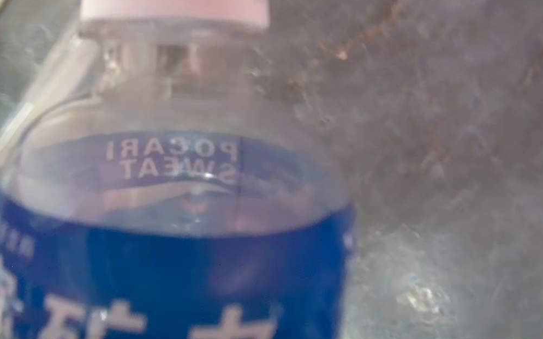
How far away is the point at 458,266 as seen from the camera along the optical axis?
0.191 metres

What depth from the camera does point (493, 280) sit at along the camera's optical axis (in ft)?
0.630

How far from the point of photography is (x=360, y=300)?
0.625ft

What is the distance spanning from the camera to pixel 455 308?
192 millimetres

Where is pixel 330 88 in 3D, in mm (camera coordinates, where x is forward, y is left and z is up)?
(186, -26, 37)

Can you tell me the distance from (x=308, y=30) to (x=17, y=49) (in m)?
0.162

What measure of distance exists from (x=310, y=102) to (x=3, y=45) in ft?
0.578

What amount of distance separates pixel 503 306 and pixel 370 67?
0.355 feet

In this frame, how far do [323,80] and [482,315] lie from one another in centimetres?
11.4

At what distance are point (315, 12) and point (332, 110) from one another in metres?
0.045

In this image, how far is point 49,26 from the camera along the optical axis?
0.589ft

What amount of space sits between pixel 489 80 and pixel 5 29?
24.7 cm

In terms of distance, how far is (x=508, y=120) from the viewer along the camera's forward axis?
189 mm

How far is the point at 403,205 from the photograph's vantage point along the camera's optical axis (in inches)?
7.46

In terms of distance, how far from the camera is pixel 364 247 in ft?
0.623

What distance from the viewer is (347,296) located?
0.190 meters

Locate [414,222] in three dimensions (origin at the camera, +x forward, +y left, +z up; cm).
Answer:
(19.0, -5.9, -2.0)

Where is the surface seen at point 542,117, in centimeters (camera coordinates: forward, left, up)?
(19.0, -10.8, 2.2)
